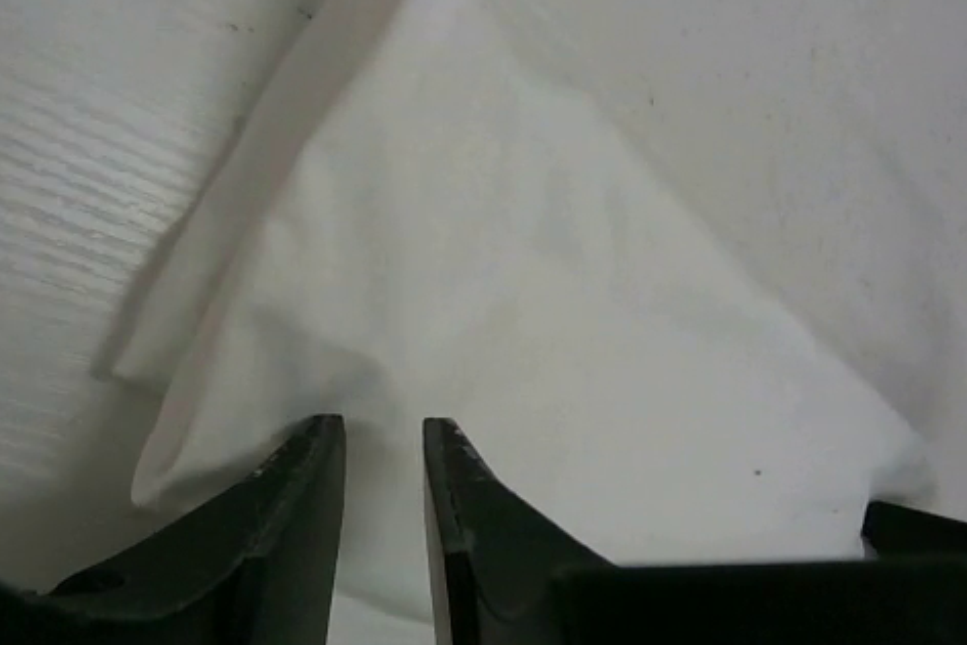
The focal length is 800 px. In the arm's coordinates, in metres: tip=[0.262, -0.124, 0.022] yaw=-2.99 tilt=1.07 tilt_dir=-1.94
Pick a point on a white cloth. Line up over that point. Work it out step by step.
White cloth: pixel (429, 234)
Spot straight below the gripper: (350, 432)
Error right in the picture ≈ 0.015 m
Error up in the picture ≈ 0.039 m
Picture right, in the arm's axes = (cos(yaw), sin(yaw)) = (cos(-2.99), sin(-2.99)) = (-0.989, -0.151)
Picture up, in the arm's axes = (-sin(yaw), cos(yaw)) = (0.151, -0.989)
Move = error right × picture right + error up × picture up = 0.015 × (-0.989, -0.151) + 0.039 × (0.151, -0.989) = (-0.009, -0.041) m
New position = tip + move = (0.262, -0.124) + (-0.009, -0.041) = (0.253, -0.165) m
Distance to move = √((-0.009)² + (-0.041)²) = 0.042 m
Lined up already (within 0.02 m)? 0.042 ≥ 0.02, so no
